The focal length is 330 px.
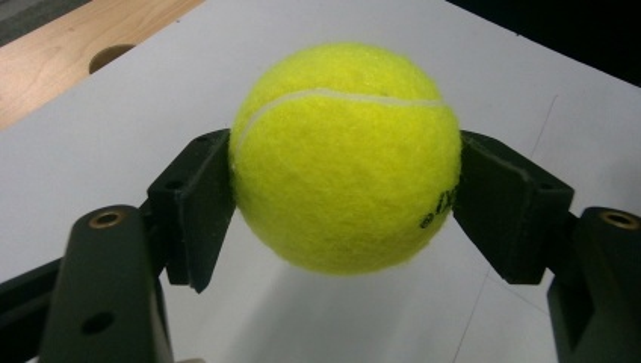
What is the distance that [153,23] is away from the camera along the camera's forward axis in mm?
304

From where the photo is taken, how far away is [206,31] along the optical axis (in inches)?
10.81

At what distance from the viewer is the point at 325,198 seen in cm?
8.4

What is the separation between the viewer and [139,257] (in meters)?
0.062

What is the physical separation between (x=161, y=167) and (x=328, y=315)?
137 millimetres

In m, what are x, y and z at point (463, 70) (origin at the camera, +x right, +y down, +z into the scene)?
(0.126, -0.098, 0.289)

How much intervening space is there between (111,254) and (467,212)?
0.094 metres

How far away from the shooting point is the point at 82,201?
190 mm

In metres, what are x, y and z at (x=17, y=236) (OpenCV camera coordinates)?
(-0.164, 0.030, 0.176)

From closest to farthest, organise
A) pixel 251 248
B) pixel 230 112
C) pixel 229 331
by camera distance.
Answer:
pixel 229 331 → pixel 251 248 → pixel 230 112

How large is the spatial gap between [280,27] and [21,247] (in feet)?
0.788

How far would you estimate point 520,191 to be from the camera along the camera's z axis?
0.079 m

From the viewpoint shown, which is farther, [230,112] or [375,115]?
[230,112]

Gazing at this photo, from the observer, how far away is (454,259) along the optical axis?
0.199 m

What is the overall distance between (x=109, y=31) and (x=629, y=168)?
450 millimetres

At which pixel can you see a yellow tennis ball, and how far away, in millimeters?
[343, 155], 81 millimeters

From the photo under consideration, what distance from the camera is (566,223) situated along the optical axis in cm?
7.8

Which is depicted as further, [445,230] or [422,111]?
[445,230]
